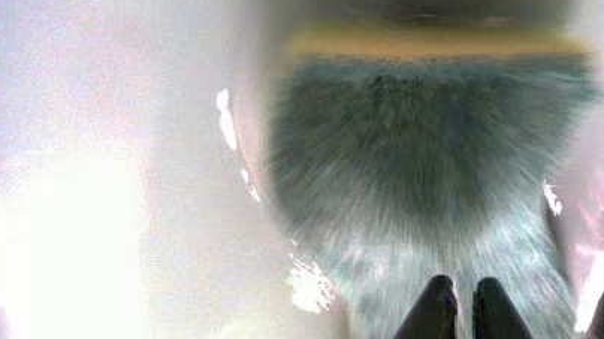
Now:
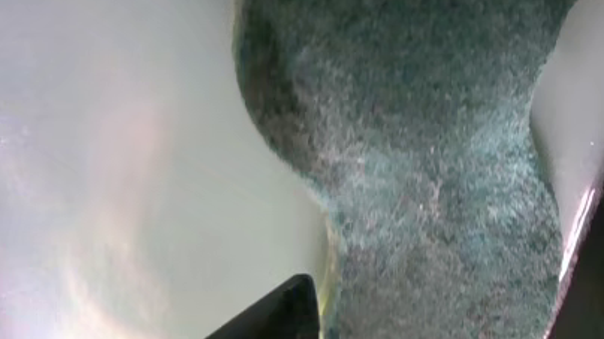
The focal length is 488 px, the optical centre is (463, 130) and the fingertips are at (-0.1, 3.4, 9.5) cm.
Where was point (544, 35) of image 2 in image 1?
[555, 142]
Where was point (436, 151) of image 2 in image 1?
[453, 245]
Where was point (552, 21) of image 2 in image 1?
[561, 130]
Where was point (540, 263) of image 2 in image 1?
out of view
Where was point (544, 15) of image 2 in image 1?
[554, 126]
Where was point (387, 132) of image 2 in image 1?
[408, 231]
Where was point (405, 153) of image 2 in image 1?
[424, 247]
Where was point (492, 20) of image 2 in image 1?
[504, 132]
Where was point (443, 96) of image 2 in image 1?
[458, 198]
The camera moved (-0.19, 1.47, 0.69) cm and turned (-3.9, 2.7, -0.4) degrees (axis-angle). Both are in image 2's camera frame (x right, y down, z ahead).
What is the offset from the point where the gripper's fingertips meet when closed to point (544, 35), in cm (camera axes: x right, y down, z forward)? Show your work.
Same point in image 1: (555, 142)
Lens distortion: small
Corrected for the turn = (555, 142) rotated by (3.9, -2.7, 0.4) degrees = (531, 109)
Disparity in y = 109 - 35 = 74 px
Pixels from centre = 109 - 130 = -21 px
Depth = (focal length * move down - pixels from centre * move ahead) / disparity = (488 * 1.47 - (-21) * 0.69) / 74 = (717.36 - (-14.49)) / 74 = 731.85 / 74 = 9.9 cm
Right of the camera = (x - centre x) * depth / focal length = (544 - 463) * 9.9 / 488 = 1.6 cm
Down from the camera = (y - centre y) * depth / focal length = (35 - 130) * 9.9 / 488 = -1.9 cm
Offset = (right, down, depth) - fingertips = (1.6, -1.9, 9.9) - (-0.1, 3.4, 9.5) = (1.7, -5.3, 0.4) cm
Would closing now pinch that exact spot? no
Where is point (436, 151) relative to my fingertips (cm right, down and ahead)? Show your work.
Same point in image 1: (453, 245)
Lens distortion: small
Corrected for the turn = (453, 245) rotated by (3.9, -2.7, 0.4) degrees = (430, 210)
Disparity in y = 210 - 151 = 59 px
Pixels from centre = 210 - 130 = 80 px
Depth = (focal length * move down - pixels from centre * move ahead) / disparity = (488 * 1.47 - 80 * 0.69) / 59 = (717.36 - 55.2) / 59 = 662.16 / 59 = 11.2 cm
Right of the camera = (x - centre x) * depth / focal length = (436 - 463) * 11.2 / 488 = -0.6 cm
Down from the camera = (y - centre y) * depth / focal length = (151 - 130) * 11.2 / 488 = 0.5 cm
Offset = (right, down, depth) - fingertips = (-0.6, 0.5, 11.2) - (-0.1, 3.4, 9.5) = (-0.5, -2.9, 1.7) cm
Would closing now pinch that exact spot? no
